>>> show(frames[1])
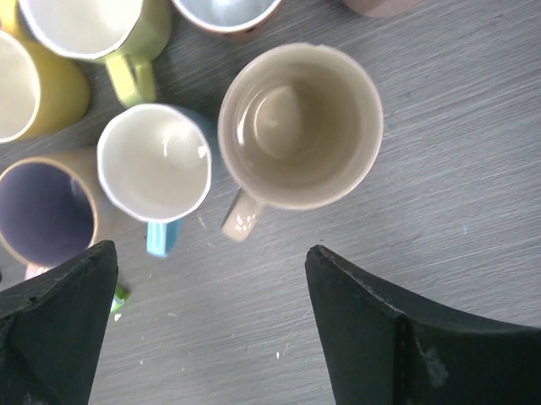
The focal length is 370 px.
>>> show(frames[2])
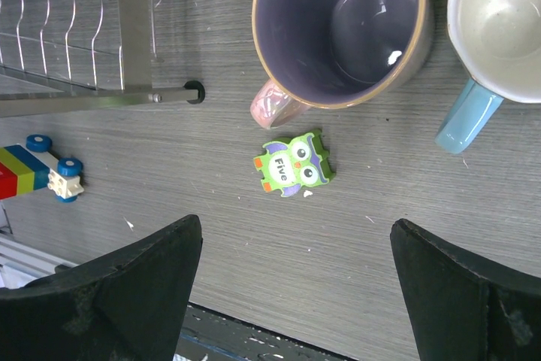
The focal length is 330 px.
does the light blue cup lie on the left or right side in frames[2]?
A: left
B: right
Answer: B
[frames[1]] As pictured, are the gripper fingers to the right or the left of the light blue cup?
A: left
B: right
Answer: B
